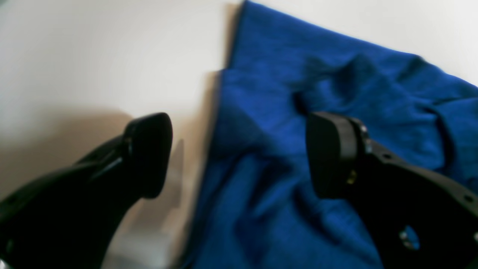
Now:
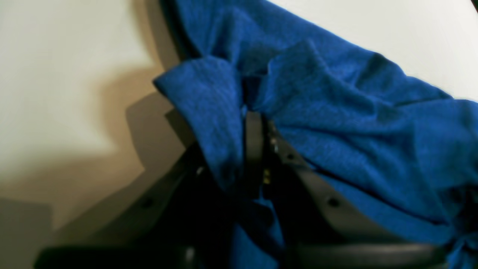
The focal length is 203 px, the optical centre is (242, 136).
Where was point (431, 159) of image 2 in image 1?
[437, 151]
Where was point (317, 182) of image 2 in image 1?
on the gripper
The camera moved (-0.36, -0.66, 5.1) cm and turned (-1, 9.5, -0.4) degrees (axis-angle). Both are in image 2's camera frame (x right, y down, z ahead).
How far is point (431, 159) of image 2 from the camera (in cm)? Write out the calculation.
In image 1: (437, 151)
Lens distortion: small
Corrected for the turn = (437, 151) rotated by (1, -9.5, 0.4) degrees = (380, 147)
Shift in x = 380 - 431 = -51 px
Pixels from centre = 380 - 242 = 138 px
Depth = (focal length * move right - pixels from centre * move ahead) / shift = (203 * (-0.36) - 138 * 5.1) / (-51) = (-73.08 - 703.8) / (-51) = -776.88 / (-51) = 15.2 cm
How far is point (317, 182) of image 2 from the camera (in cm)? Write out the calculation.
In image 1: it moves with the camera, so can't triangulate
Estimated depth ≈ 7.1 cm
